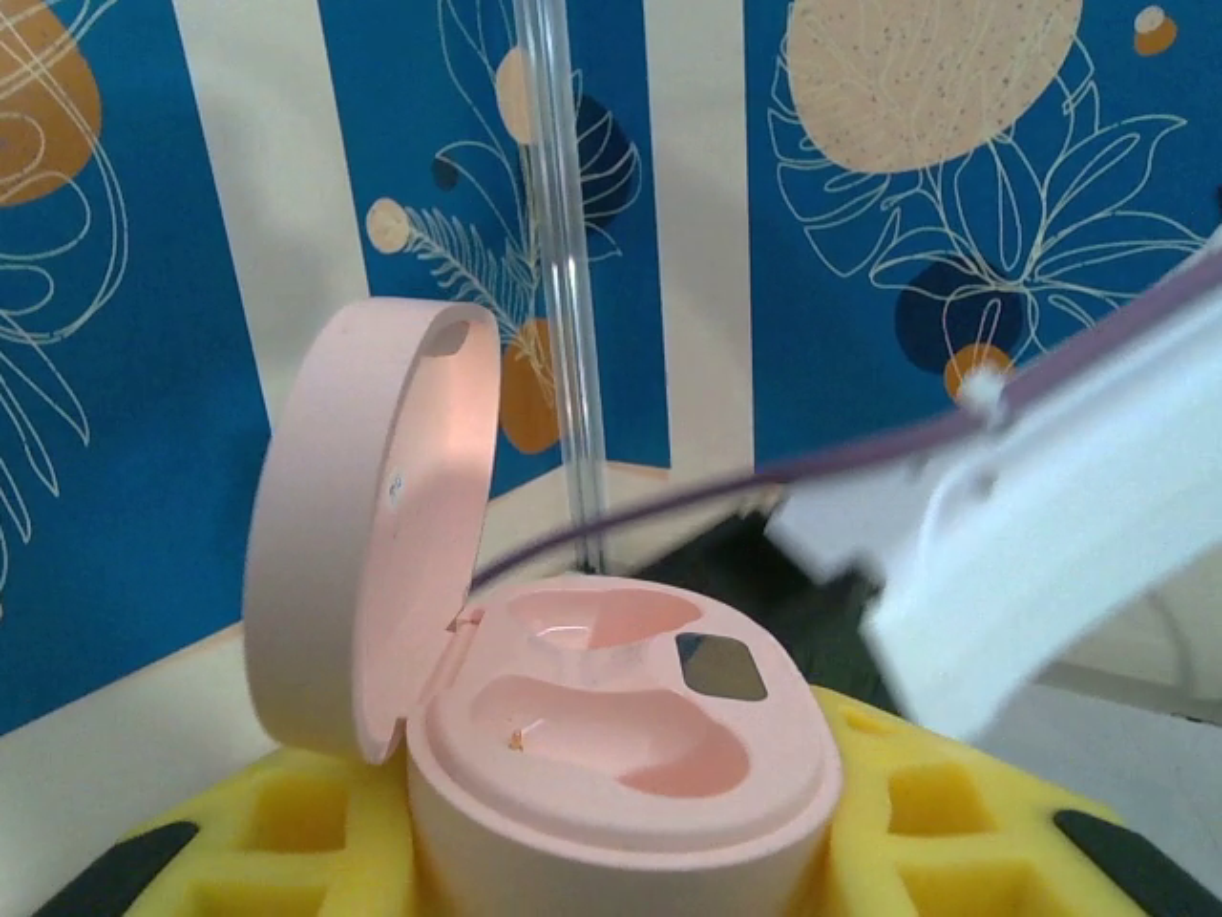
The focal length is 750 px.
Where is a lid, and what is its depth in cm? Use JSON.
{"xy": [371, 497], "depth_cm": 5.2}
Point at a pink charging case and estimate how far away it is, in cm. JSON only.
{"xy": [621, 749], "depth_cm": 6.6}
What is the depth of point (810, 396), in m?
0.792
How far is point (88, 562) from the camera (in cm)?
53.6
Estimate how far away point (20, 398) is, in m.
0.493
